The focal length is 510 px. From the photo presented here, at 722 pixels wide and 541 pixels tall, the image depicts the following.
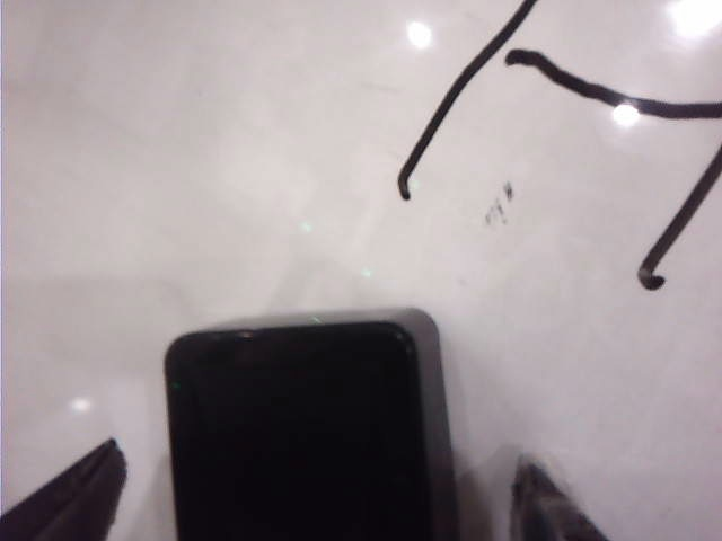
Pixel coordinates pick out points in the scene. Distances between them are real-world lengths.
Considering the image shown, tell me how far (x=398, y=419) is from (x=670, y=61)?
0.271 feet

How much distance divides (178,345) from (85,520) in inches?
1.35

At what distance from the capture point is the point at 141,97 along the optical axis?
0.416 ft

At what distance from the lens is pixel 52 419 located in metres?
0.14

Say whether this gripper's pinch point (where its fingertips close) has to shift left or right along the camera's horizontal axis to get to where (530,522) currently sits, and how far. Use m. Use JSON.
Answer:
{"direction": "right", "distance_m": 0.040}

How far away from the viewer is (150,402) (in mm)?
128

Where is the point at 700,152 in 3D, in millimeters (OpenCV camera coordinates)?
(61, -21, 94)

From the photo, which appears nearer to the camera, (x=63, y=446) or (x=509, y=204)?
(x=509, y=204)

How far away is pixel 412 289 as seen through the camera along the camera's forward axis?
109mm

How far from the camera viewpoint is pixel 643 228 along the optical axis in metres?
0.10

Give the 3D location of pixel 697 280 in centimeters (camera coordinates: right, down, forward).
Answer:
(6.1, 0.2, 9.5)

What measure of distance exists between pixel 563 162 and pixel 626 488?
0.210ft

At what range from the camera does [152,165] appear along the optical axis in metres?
0.13

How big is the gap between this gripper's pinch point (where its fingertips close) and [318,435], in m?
0.006

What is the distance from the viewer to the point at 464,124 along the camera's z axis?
0.10 m

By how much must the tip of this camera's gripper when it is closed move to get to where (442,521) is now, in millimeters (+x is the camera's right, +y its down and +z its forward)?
(23, 10, 1)

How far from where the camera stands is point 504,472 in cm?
10.5

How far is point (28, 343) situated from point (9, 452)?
1.26 inches

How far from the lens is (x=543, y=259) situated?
10.2cm

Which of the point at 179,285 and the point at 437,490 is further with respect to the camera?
the point at 179,285

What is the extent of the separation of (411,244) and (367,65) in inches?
1.56

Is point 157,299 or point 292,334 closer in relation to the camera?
point 292,334

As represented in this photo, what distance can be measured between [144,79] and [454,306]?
93 mm

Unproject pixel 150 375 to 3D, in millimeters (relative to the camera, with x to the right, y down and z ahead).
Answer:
(-54, 27, 128)
